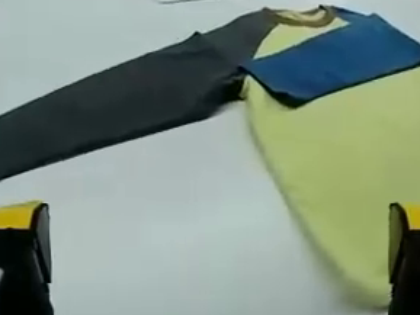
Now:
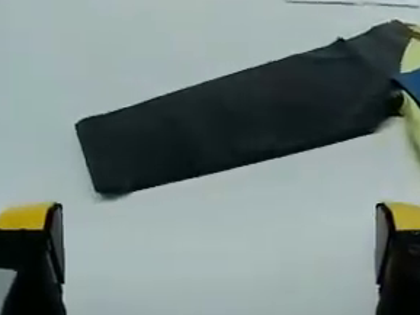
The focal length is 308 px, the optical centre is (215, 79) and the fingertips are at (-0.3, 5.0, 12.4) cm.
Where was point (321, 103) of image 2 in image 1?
[161, 95]
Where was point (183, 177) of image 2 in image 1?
[40, 165]
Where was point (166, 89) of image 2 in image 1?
[40, 93]
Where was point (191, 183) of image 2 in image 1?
[47, 170]
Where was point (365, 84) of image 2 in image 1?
[210, 74]
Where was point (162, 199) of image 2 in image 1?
[23, 183]
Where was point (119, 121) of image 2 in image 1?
[1, 124]
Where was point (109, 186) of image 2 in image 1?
out of view
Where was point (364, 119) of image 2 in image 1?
[198, 106]
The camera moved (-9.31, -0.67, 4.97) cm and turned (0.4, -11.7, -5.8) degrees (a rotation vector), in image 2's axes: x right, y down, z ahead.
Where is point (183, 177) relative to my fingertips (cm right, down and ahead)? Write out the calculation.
In image 1: (40, 165)
Lens distortion: too large to triangulate
Estimated depth ~ 22.0 cm
Right of the camera ~ -2.4 cm
Down from the camera ~ 7.3 cm
From the fingertips = (right, down, depth) - fingertips = (-2.4, 7.3, 22.0) - (-0.3, 5.0, 12.4) = (-2.1, 2.3, 9.6) cm
Is that point where the fingertips would close? no
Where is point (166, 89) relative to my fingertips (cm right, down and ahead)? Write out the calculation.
In image 1: (40, 93)
Lens distortion: too large to triangulate
Estimated depth ~ 30.3 cm
Right of the camera = (x - centre x) * depth / focal length = (166 - 215) * 30.3 / 308 = -4.8 cm
Down from the camera = (y - centre y) * depth / focal length = (89 - 79) * 30.3 / 308 = 1.0 cm
From the fingertips = (right, down, depth) - fingertips = (-4.8, 1.0, 30.3) - (-0.3, 5.0, 12.4) = (-4.5, -4.0, 17.9) cm
Is that point where the fingertips would close? no
